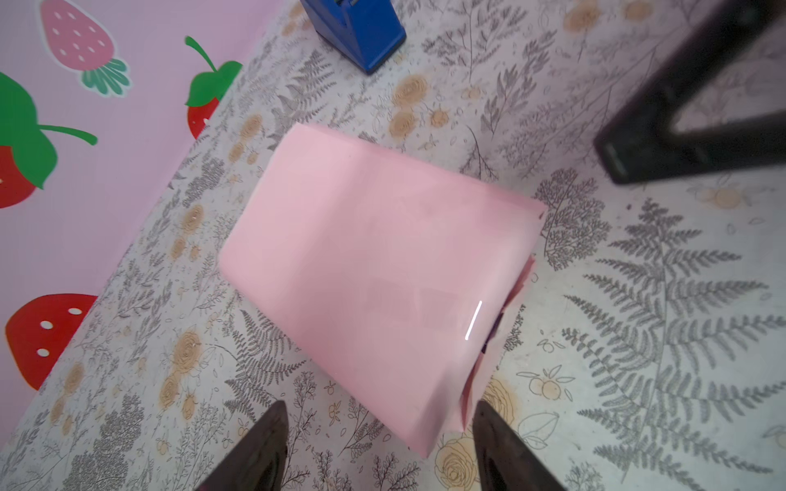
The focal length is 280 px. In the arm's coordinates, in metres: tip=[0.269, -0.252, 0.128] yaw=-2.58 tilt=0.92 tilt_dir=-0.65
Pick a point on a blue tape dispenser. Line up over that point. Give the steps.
Blue tape dispenser: pixel (358, 26)
Where the gripper would land: (414, 405)
Offset right in the picture ≈ -0.052 m
Offset up in the picture ≈ 0.332 m
Picture right, in the arm's axes = (cos(yaw), sin(yaw)) = (cos(-2.58), sin(-2.58)) = (-0.846, -0.533)
Picture up, in the arm's axes = (-sin(yaw), cos(yaw)) = (0.533, -0.846)
Move = offset right * picture right + offset up * picture up = -0.052 * (-0.846, -0.533) + 0.332 * (0.533, -0.846) = (0.221, -0.253) m
Target = tip + move = (0.269, -0.252) + (0.221, -0.253) = (0.490, -0.505) m
Distance to move = sqrt(0.221^2 + (-0.253)^2) = 0.336 m
Lined up already (within 0.02 m)? 0.336 >= 0.02, so no
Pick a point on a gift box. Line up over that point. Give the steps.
Gift box: pixel (378, 249)
Where the gripper would land: (414, 405)
Offset right in the picture ≈ -0.016 m
Offset up in the picture ≈ 0.074 m
Picture right, in the arm's axes = (cos(yaw), sin(yaw)) = (cos(-2.58), sin(-2.58)) = (-0.846, -0.533)
Picture up, in the arm's axes = (-sin(yaw), cos(yaw)) = (0.533, -0.846)
Move = offset right * picture right + offset up * picture up = -0.016 * (-0.846, -0.533) + 0.074 * (0.533, -0.846) = (0.053, -0.054) m
Target = tip + move = (0.269, -0.252) + (0.053, -0.054) = (0.322, -0.306) m
Distance to move = sqrt(0.053^2 + (-0.054)^2) = 0.076 m
Lined up already (within 0.02 m)? 0.076 >= 0.02, so no
